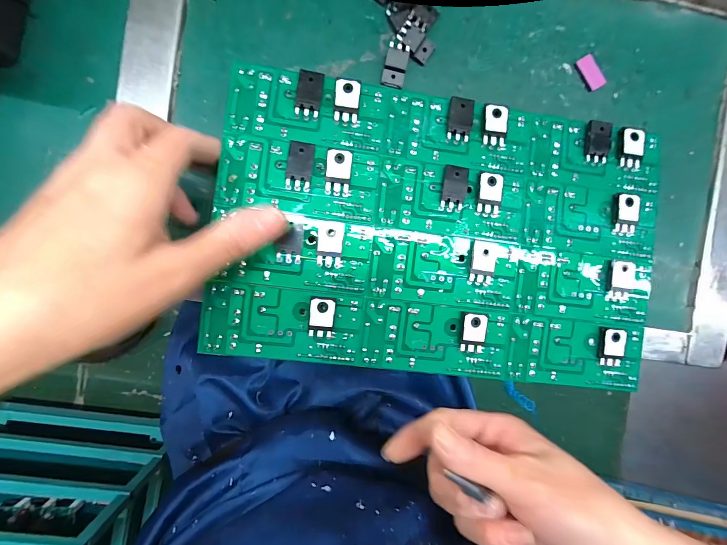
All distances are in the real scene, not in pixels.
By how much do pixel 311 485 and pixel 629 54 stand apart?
1.253ft

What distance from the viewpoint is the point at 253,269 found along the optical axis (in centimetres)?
20.4

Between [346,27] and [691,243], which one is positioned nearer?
[346,27]

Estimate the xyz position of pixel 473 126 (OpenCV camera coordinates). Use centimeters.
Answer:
(7.0, -9.3, 21.7)

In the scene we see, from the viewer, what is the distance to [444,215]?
0.704 ft

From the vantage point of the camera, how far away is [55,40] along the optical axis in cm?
21.5

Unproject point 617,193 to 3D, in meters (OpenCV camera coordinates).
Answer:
(0.168, -0.052, 0.225)

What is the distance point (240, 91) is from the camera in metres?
0.205

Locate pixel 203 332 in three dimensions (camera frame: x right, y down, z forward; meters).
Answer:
(-0.095, 0.035, 0.201)

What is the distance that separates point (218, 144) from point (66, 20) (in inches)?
5.24

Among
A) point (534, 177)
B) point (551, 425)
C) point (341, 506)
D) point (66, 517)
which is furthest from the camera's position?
point (551, 425)

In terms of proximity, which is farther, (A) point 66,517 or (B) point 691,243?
(A) point 66,517

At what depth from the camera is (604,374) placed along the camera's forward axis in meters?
0.227

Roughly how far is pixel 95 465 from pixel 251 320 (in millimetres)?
704

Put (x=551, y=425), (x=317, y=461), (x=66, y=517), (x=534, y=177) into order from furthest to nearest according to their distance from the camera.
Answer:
(x=551, y=425), (x=66, y=517), (x=317, y=461), (x=534, y=177)

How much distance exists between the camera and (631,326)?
0.746 feet

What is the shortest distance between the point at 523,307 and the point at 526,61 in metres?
0.182

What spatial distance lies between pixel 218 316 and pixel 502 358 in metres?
0.179

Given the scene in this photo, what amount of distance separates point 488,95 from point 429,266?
0.139 metres

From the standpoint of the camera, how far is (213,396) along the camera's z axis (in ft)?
1.073

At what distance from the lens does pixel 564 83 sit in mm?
253

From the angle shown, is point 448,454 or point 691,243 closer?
point 448,454

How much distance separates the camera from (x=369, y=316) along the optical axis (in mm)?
211
